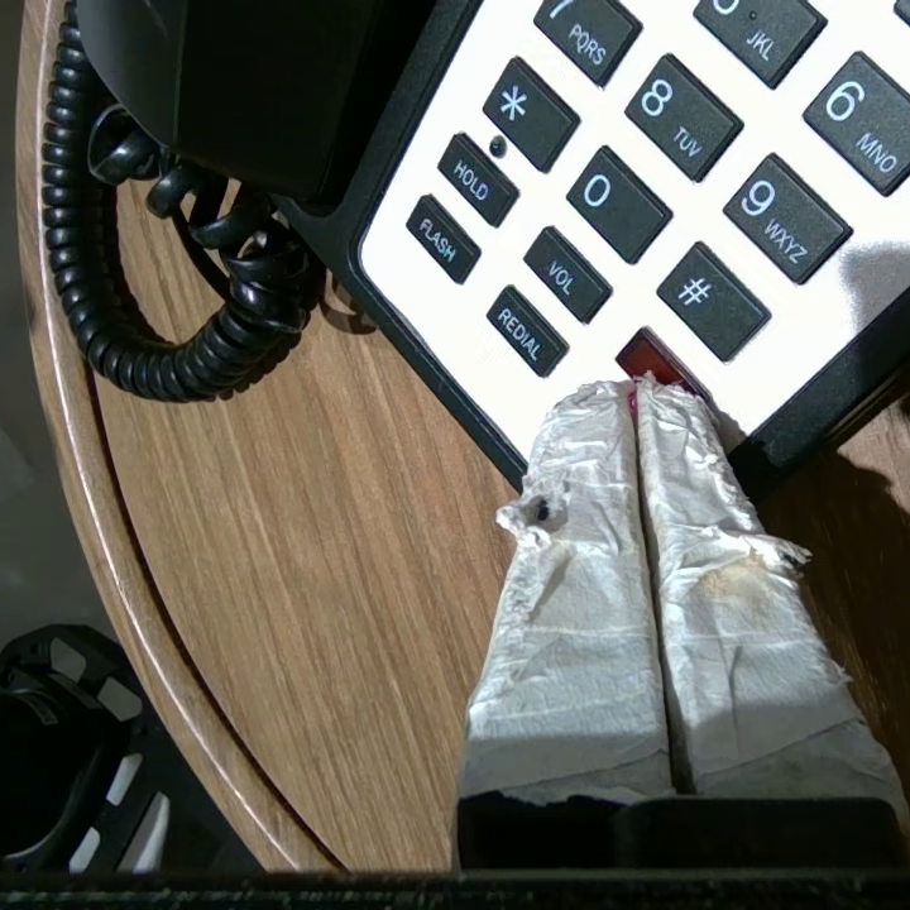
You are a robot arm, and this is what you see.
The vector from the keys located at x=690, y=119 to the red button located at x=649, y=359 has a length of 34mm.
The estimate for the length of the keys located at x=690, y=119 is 15mm.
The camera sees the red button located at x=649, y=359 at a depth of 125mm.
